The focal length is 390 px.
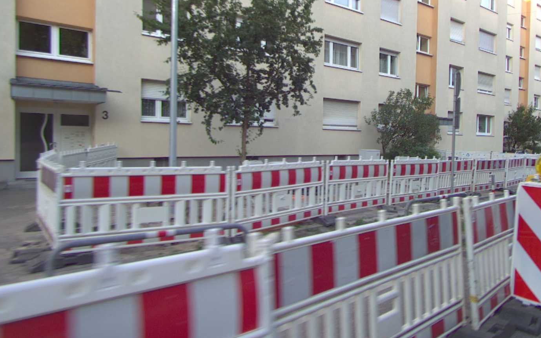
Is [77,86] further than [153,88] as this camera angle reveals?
No

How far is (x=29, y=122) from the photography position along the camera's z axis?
11765 millimetres

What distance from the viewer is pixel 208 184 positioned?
17.7 feet

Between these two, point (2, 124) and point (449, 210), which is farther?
point (2, 124)

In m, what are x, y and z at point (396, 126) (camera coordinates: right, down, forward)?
(5.74, -1.85, 17.46)

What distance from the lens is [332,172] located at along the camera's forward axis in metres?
6.99

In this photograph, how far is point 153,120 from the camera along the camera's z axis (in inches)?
516

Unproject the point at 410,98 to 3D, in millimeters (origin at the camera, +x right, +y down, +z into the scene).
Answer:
(6534, -3152, 17672)

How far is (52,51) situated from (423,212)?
13.7m

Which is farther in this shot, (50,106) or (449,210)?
(50,106)

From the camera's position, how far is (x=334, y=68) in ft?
57.4

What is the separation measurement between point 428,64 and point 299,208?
17428mm

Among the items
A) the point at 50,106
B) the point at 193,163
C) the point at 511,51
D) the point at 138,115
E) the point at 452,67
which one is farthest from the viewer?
the point at 511,51

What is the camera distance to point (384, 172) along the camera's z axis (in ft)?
27.7

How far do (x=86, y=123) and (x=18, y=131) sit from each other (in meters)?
1.81

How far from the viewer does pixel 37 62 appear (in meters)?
11.4

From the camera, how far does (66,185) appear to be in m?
4.68

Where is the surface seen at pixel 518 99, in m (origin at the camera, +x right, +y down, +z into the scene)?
(22.01, -5.96, 33.37)

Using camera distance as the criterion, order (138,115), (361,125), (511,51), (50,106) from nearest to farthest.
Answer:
(50,106), (138,115), (361,125), (511,51)

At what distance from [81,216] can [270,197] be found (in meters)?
4.27

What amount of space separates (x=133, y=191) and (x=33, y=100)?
8709 millimetres

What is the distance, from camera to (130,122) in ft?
41.7

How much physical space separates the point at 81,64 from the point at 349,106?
11.6m
